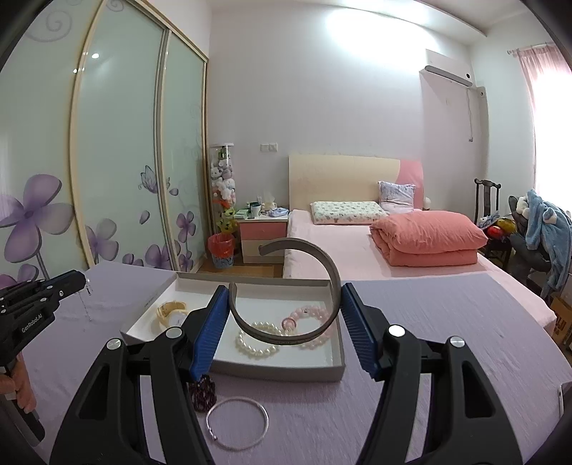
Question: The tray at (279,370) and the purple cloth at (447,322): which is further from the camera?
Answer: purple cloth

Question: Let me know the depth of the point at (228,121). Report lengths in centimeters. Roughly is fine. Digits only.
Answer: 206

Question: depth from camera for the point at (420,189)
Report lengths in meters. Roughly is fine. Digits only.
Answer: 2.03

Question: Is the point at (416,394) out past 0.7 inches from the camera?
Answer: yes

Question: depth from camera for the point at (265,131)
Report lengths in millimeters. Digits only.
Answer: 2079

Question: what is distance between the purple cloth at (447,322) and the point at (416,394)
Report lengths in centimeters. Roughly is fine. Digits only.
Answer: 37

